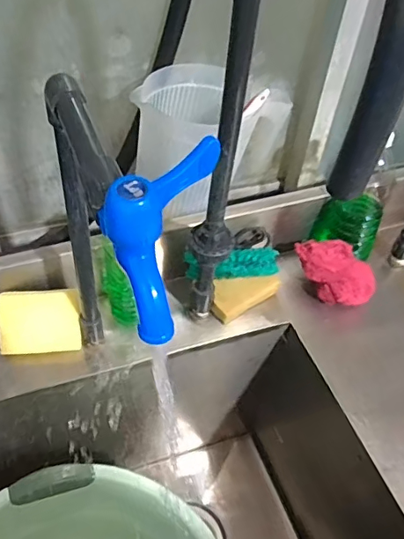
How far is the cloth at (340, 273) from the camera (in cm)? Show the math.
Opposite edges: (302, 273), (373, 273)
Real size ≈ 9.6 cm
Size in pixels = 373 - 302 = 71 px
Focal length ≈ 500 px
Distance = focal length * real size / size in pixels = 500 * 9.6 / 71 = 67.6 cm
